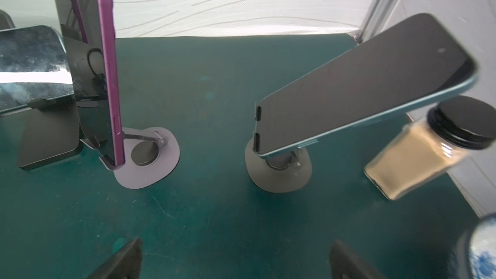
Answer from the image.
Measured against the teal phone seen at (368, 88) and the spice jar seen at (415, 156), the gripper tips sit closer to the teal phone.
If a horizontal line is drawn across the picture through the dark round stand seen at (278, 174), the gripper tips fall below it.
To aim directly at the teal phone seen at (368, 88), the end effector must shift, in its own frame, up.
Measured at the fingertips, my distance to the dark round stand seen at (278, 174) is 0.15 meters.
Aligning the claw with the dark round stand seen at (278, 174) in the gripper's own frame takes 0.05 meters right and 0.05 meters down.
